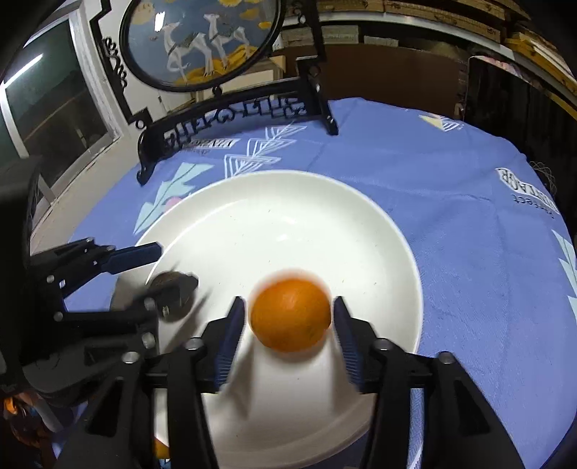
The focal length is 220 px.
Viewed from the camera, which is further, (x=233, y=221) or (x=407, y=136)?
(x=407, y=136)

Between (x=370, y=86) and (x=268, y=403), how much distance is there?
3.659 feet

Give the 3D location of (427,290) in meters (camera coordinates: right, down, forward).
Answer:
(0.111, 0.036, 0.151)

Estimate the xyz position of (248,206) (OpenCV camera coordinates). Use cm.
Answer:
(-4.3, -4.1, 22.5)

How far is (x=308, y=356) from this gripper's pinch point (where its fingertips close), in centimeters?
4.0

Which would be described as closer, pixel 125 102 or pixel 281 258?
pixel 281 258

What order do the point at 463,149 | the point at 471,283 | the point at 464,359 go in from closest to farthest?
the point at 464,359
the point at 471,283
the point at 463,149

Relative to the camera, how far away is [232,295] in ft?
0.571

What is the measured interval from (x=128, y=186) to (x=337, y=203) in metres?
0.429

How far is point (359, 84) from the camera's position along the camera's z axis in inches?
30.95

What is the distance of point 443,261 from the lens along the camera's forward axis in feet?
0.532

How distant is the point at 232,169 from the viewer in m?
0.307

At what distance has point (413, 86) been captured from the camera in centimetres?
66.3

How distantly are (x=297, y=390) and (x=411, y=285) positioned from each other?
0.100 meters

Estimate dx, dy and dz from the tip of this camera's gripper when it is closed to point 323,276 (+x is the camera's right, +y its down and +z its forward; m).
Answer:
(0.025, -0.012, 0.042)

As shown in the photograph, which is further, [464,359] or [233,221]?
[233,221]

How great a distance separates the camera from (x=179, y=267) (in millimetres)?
199

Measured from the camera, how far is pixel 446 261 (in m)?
0.161

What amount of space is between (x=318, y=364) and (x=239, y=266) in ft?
0.343

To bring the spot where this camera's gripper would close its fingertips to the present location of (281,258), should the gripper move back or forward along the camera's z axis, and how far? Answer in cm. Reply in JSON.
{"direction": "forward", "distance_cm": 5.9}

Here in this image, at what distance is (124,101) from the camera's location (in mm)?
278

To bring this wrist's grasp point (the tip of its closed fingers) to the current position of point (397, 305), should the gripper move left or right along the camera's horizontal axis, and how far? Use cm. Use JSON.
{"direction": "right", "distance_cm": 6.9}

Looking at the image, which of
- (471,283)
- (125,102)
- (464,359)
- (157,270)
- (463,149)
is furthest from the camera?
(125,102)

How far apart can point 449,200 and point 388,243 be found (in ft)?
0.413

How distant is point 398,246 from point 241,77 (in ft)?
4.183

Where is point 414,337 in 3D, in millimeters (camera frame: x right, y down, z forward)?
(71, 53, 105)

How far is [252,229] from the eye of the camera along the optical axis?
0.698 feet
